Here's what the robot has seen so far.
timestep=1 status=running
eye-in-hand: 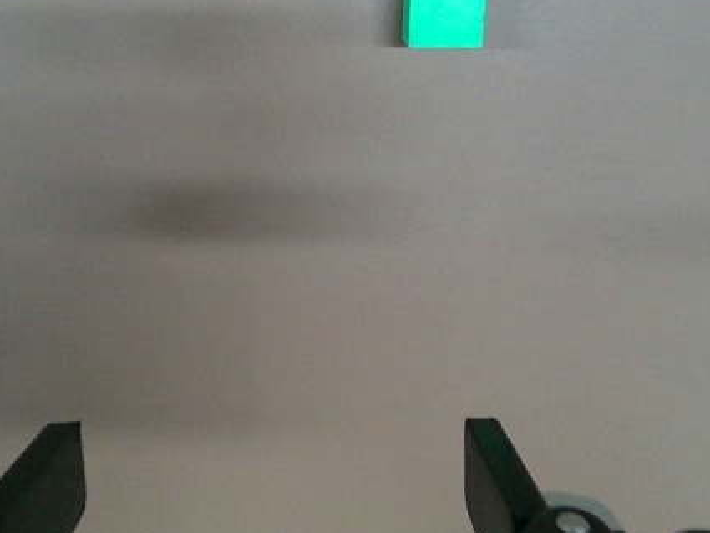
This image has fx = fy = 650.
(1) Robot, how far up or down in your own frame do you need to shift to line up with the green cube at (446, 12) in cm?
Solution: 12.9cm up
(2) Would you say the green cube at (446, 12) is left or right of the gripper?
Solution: right
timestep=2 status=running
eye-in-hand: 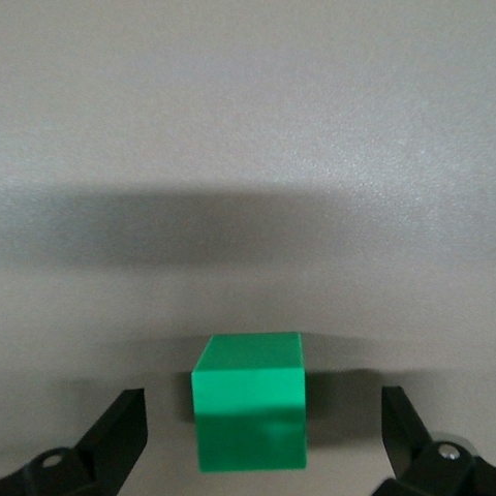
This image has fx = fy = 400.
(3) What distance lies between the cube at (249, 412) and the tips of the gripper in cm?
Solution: 4.2cm
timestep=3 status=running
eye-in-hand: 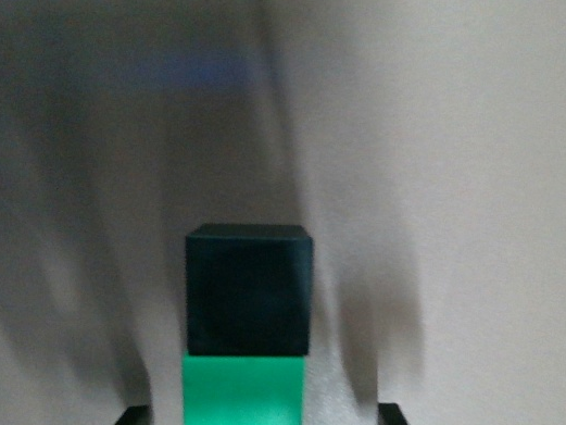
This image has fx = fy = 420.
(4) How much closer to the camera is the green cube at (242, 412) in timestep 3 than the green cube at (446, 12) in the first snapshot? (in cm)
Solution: 17.8cm
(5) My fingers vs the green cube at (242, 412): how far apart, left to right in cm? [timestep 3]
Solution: 0.4cm left
